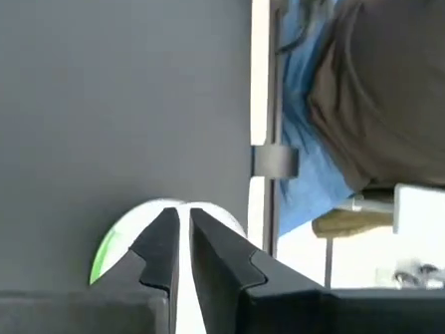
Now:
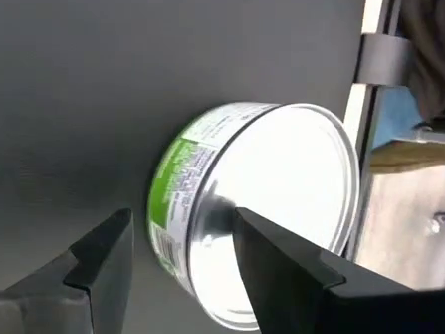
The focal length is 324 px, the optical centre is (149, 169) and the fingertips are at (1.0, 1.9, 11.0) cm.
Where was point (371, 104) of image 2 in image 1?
[271, 192]
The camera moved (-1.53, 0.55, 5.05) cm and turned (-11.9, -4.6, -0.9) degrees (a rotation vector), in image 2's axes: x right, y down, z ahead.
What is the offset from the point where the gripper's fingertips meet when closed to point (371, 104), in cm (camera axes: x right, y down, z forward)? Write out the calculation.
Same point in image 1: (271, 192)
Lens distortion: small
Corrected for the turn = (271, 192) rotated by (11.9, 4.6, 0.9) degrees = (303, 126)
Shift in x = 303 - 371 = -68 px
Pixels from centre = 303 - 149 = 154 px
Depth = (focal length * move right - pixels from centre * move ahead) / shift = (324 * (-1.53) - 154 * 5.05) / (-68) = (-495.72 - 777.7) / (-68) = -1273.42 / (-68) = 18.7 cm
Right of the camera ≈ 13.0 cm
Down from the camera ≈ -3.8 cm
From the fingertips = (right, down, depth) - fingertips = (13.0, -3.8, 18.7) - (1.0, 1.9, 11.0) = (12.0, -5.7, 7.7) cm
Would closing now pinch that exact spot? no
